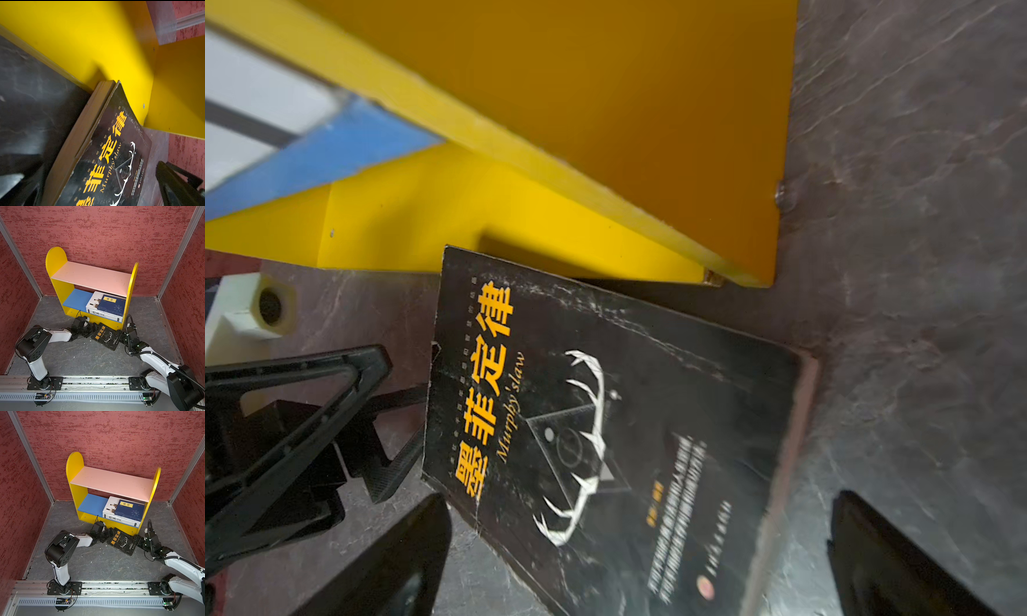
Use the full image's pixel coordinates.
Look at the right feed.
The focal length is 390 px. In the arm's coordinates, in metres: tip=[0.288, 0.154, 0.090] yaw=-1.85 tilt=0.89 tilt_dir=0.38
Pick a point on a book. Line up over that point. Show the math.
Book: pixel (613, 428)
Going straight down, the gripper lands at: (731, 472)
Offset right in the image: about -0.051 m
Offset up in the image: about 0.011 m
Image right, in the arm's axes = (cos(yaw), sin(yaw)) = (cos(-1.85), sin(-1.85)) = (-0.276, -0.961)
Image up, in the arm's axes = (-sin(yaw), cos(yaw)) = (0.961, -0.276)
Move = offset right * image right + offset up * image up = -0.051 * (-0.276, -0.961) + 0.011 * (0.961, -0.276) = (0.025, 0.046) m
New position = tip + move = (0.288, 0.154) + (0.025, 0.046) = (0.313, 0.200) m
Distance to move = sqrt(0.025^2 + 0.046^2) = 0.052 m
Lined up before moving (within 0.02 m)? 0.052 >= 0.02, so no
